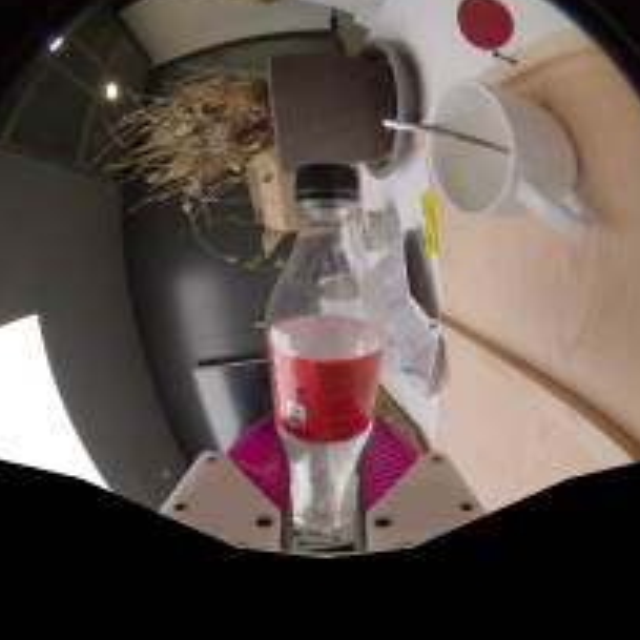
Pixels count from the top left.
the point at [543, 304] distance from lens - 171mm
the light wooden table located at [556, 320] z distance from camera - 157mm
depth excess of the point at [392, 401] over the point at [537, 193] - 593mm
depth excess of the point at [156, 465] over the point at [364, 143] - 1782mm
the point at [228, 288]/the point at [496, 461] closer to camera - The point at [496, 461]
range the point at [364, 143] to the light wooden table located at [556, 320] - 334mm
